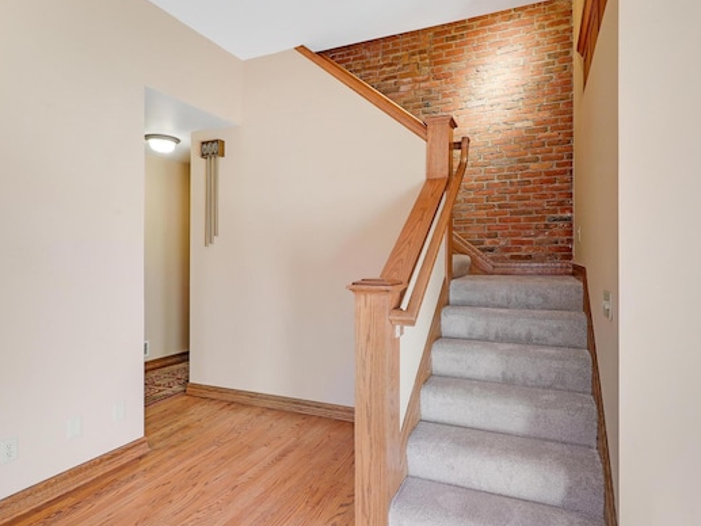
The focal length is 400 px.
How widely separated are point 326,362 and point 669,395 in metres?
2.32

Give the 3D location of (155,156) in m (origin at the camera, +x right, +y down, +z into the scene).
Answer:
(-2.16, -1.19, 4.58)

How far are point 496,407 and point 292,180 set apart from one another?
228 cm

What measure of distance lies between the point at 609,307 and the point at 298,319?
230 centimetres

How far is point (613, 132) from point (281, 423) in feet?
9.25

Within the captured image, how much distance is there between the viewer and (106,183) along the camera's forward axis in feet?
8.26

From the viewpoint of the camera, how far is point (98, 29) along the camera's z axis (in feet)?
8.02

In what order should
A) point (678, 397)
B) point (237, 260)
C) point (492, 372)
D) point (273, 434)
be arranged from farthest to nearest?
point (237, 260), point (273, 434), point (492, 372), point (678, 397)

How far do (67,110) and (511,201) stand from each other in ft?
11.0

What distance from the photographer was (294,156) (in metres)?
3.28

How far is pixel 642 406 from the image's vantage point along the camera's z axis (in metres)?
1.32

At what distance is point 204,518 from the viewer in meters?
1.98

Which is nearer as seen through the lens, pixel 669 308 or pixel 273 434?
pixel 669 308

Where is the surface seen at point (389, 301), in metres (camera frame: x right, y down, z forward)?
(0.17, 0.16, 1.68)

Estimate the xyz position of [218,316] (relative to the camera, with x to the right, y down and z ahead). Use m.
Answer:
(-1.15, 0.47, 3.63)

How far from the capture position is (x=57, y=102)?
89.8 inches

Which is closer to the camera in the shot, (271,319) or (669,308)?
(669,308)

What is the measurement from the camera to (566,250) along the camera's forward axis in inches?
133

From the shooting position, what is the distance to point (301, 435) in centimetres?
286

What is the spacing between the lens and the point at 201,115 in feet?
10.7

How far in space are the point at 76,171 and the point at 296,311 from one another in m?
1.72

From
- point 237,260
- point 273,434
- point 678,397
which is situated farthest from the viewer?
point 237,260

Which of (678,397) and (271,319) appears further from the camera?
(271,319)
